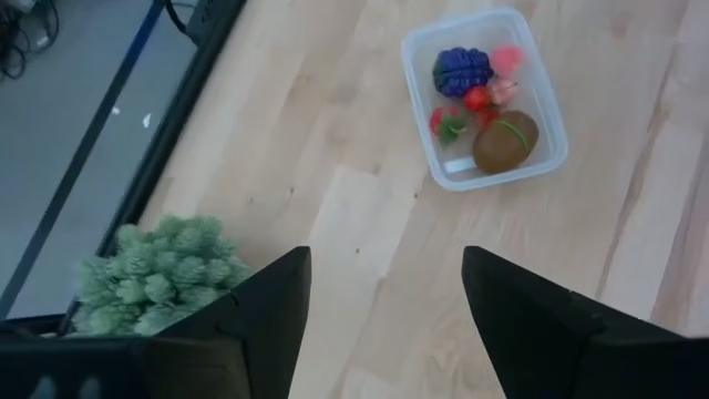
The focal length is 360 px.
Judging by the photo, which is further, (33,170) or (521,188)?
(33,170)

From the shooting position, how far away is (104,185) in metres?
1.478

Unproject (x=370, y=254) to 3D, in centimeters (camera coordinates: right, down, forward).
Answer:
(1.4, 5.4, 37.6)

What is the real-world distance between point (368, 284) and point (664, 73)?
0.369 m

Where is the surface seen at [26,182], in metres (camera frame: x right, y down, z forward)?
(-1.459, -0.090, 1.563)

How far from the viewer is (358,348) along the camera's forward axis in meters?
0.359

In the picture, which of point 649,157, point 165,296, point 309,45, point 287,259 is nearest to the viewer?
point 287,259

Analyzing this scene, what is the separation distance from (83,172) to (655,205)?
1870mm

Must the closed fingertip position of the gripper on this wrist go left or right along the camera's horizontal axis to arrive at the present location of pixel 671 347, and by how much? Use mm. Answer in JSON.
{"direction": "right", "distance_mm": 28}

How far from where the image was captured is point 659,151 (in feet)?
1.135

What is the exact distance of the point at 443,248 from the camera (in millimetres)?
364

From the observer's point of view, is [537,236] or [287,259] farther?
[537,236]

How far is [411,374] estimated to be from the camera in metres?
0.346

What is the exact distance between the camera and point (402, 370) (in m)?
0.348

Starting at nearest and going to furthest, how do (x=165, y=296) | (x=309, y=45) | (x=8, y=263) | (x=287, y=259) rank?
1. (x=287, y=259)
2. (x=165, y=296)
3. (x=309, y=45)
4. (x=8, y=263)

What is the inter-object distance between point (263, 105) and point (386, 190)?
0.606 feet

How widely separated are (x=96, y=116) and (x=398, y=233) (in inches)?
67.74

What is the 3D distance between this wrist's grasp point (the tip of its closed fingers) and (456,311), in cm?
27.0

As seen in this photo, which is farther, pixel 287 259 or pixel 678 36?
pixel 678 36

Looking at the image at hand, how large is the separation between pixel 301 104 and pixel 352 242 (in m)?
0.175

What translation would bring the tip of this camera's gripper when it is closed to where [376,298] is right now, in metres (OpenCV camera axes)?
(0.009, 0.079, 0.256)

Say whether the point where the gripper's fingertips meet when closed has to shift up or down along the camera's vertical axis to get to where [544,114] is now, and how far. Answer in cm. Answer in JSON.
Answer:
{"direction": "up", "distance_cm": 10.0}

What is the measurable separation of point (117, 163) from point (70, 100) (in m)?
0.435

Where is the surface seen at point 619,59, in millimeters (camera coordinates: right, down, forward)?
(274, -150, 370)

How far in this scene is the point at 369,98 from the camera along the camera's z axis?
0.411 metres

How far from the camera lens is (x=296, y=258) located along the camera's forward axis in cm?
9.6

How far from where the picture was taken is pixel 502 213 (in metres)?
0.361
